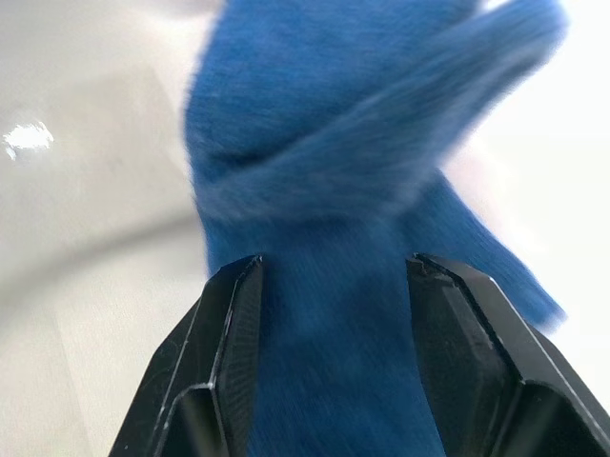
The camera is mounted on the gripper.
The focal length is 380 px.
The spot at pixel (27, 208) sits 11.4 centimetres from the camera.
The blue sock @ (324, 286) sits 9.7 centimetres from the camera.
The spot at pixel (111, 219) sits 11.5 centimetres from the camera.
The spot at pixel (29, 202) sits 11.4 centimetres from the camera.
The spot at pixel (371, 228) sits 10.1 centimetres from the camera.
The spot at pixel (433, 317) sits 7.7 centimetres from the camera.
